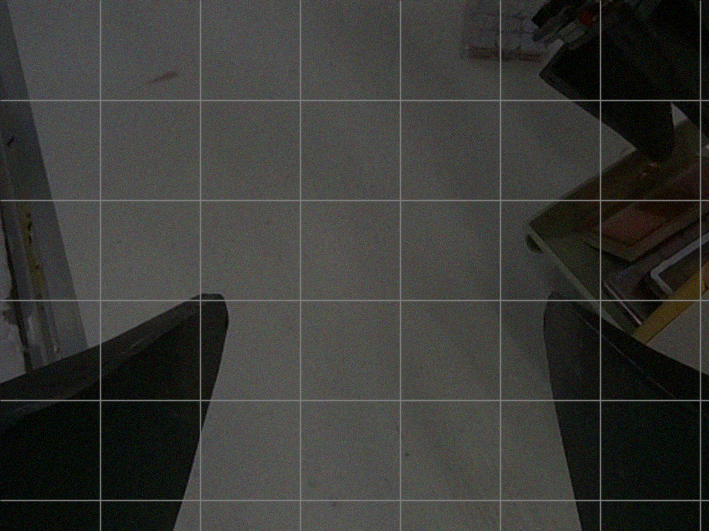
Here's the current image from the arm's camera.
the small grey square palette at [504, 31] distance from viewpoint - 498 millimetres
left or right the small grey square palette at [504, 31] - right
